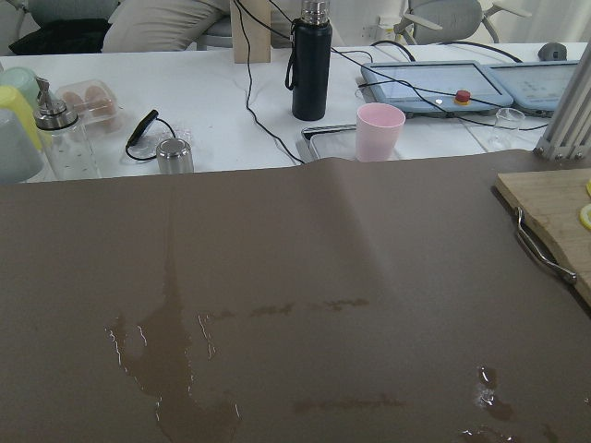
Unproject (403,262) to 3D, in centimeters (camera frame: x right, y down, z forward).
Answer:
(11.8, 4.3, 47.4)

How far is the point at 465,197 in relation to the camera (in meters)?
0.561

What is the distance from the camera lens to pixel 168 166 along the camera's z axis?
70.9 cm

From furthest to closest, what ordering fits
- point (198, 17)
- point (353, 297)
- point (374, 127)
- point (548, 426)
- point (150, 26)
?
1. point (198, 17)
2. point (150, 26)
3. point (374, 127)
4. point (353, 297)
5. point (548, 426)

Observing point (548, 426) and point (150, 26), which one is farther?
point (150, 26)

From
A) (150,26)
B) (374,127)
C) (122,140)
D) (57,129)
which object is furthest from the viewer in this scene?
(150,26)

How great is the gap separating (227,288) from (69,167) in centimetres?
32.0

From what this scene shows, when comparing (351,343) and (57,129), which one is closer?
(351,343)

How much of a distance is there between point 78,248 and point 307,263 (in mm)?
252

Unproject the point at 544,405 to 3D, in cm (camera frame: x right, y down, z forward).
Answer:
(21.0, 15.4, 36.1)

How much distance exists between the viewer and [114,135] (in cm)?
82.3

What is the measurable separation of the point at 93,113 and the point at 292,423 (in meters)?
0.703

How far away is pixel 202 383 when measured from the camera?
365 millimetres

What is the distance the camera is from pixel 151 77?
101.2cm

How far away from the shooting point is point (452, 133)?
877mm

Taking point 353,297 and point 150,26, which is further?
point 150,26

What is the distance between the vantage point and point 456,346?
40.0 centimetres

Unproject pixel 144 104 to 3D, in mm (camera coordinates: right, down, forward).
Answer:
(-324, -255, 919)

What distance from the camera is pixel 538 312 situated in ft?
1.417

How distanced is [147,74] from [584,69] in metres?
0.886

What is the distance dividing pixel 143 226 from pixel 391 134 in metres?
0.386

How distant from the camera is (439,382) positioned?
0.373m

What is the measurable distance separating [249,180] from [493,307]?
328 mm
